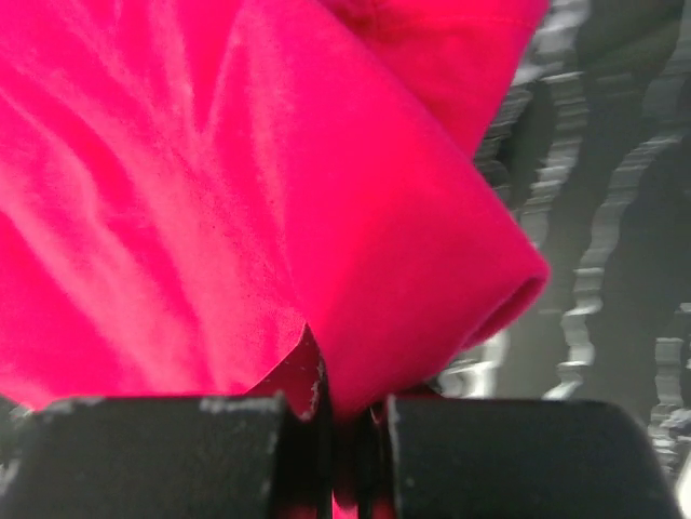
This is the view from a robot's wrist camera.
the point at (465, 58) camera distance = 137 mm.
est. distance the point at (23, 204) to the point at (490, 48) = 207 mm.
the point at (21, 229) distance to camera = 193 mm.
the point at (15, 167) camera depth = 188 mm.
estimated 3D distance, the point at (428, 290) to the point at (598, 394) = 135 mm.
